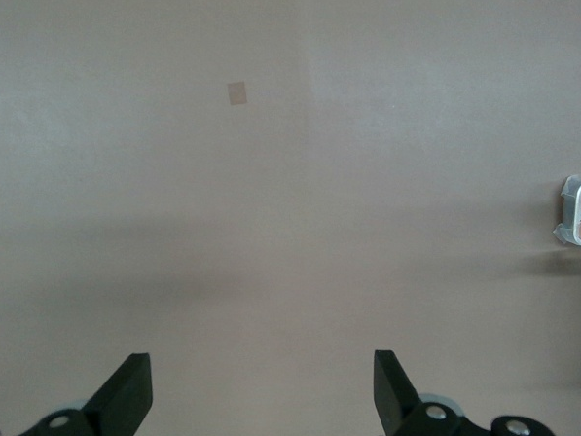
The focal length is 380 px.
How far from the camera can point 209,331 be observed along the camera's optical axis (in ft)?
1.88

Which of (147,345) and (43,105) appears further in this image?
(147,345)

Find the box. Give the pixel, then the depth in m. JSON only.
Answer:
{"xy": [573, 195], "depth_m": 0.538}

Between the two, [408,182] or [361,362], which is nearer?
[408,182]

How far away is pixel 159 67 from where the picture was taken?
50.7 cm

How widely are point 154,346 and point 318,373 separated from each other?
0.26 metres

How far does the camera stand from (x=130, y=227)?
541mm

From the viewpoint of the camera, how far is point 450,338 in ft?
1.94

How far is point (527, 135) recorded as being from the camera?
0.54 metres

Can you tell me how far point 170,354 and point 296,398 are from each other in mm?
209

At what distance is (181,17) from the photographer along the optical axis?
0.50m

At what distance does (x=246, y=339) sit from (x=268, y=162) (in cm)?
27.1

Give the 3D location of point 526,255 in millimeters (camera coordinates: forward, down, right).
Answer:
(575, 57, 361)

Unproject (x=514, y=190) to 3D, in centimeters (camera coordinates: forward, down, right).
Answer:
(55.7, -4.1, 33.1)

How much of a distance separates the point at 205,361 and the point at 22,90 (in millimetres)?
464

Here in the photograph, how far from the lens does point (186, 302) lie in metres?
0.56

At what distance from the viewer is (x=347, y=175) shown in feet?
1.78
